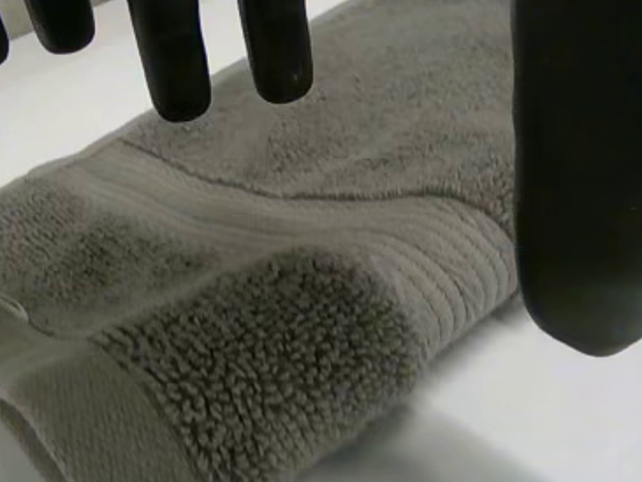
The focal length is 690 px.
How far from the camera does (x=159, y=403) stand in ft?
0.52

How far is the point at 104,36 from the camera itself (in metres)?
0.56

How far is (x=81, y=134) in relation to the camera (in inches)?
15.94

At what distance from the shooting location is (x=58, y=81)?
0.49 metres

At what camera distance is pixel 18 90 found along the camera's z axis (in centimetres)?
49.3
